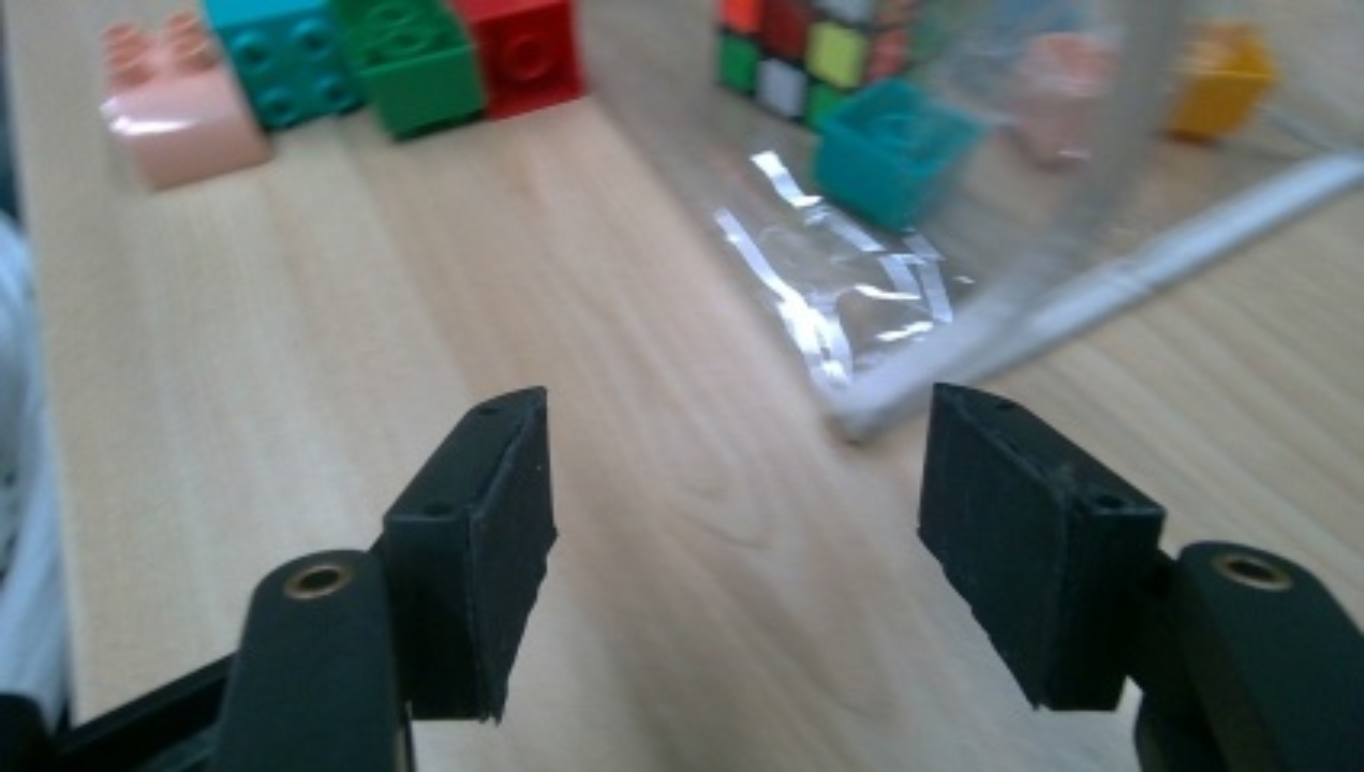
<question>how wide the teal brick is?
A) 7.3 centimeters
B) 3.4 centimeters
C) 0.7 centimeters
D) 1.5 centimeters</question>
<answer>B</answer>
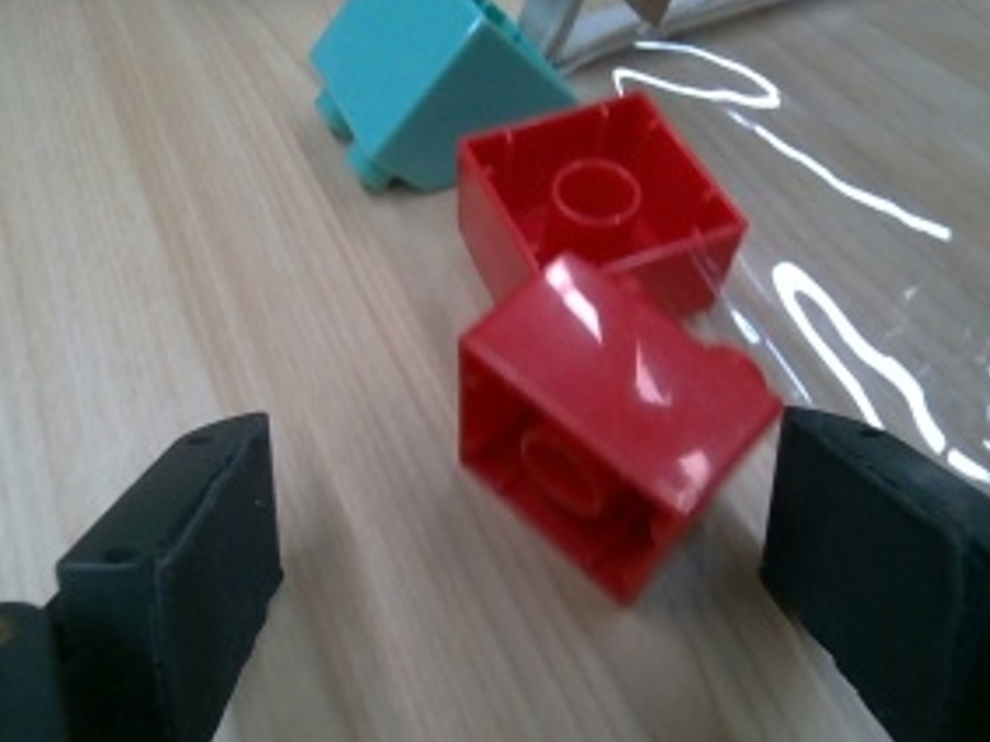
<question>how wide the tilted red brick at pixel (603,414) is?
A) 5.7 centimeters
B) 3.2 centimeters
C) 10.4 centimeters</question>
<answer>B</answer>
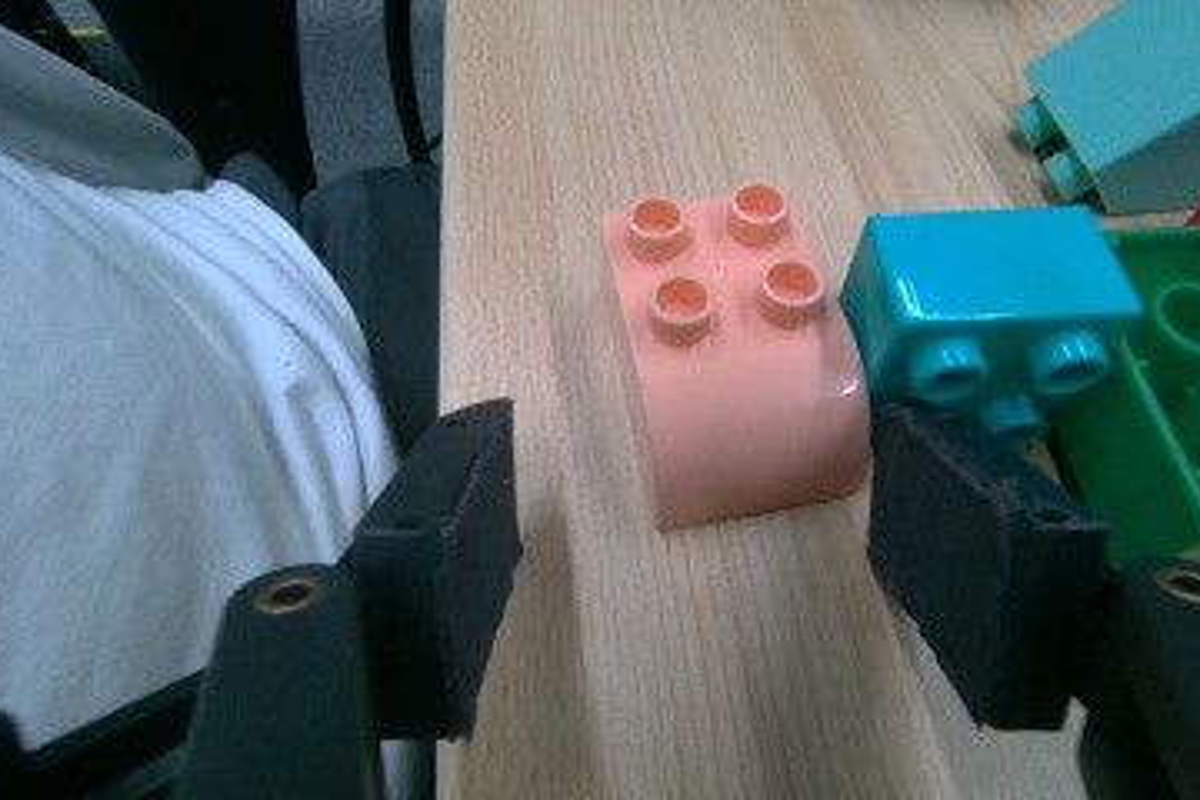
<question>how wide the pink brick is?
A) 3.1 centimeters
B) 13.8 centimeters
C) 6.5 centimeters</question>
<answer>A</answer>
